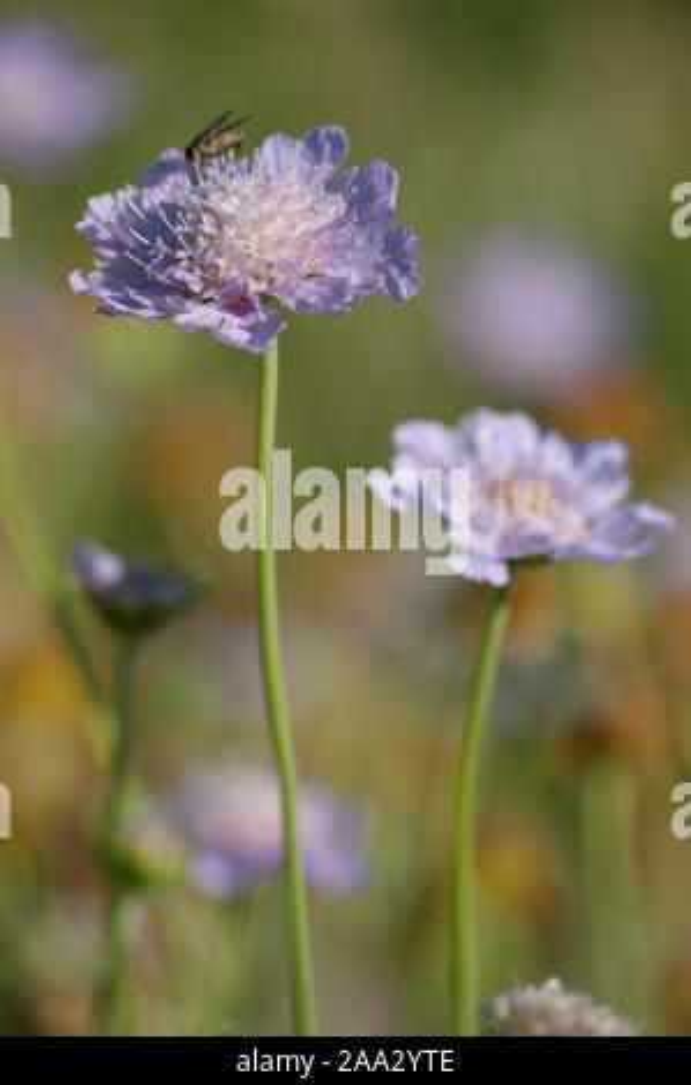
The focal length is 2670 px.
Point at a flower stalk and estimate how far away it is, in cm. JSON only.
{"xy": [278, 716], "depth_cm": 27.3}
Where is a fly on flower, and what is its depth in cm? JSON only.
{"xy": [216, 139], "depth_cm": 30.1}
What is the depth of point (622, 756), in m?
0.40
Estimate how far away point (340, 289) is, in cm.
27.9
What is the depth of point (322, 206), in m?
0.29
